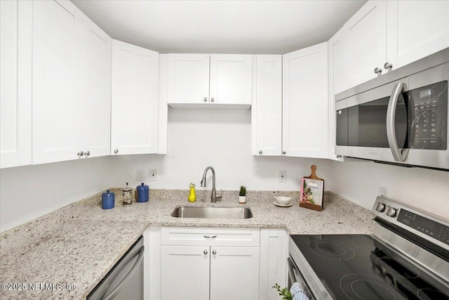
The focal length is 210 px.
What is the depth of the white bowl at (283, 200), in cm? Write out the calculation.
Endpoints: (274, 200), (292, 201)
Actual size: about 16.8 cm
Size in pixels = sqrt((292 - 274)^2 + (201 - 200)^2) = 18 px
Distance = focal length * actual size / size in pixels = 210 * 16.8 / 18 = 196.0 cm
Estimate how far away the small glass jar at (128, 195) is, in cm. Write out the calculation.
Endpoints: (127, 182), (127, 205)
Actual size: about 21.9 cm
Size in pixels = 205 - 182 = 23 px
Distance = focal length * actual size / size in pixels = 210 * 21.9 / 23 = 200.0 cm
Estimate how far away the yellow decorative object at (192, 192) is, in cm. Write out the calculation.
Endpoints: (194, 183), (191, 202)
Actual size: about 19.1 cm
Size in pixels = sqrt((194 - 191)^2 + (202 - 183)^2) = 19 px
Distance = focal length * actual size / size in pixels = 210 * 19.1 / 19 = 211.1 cm
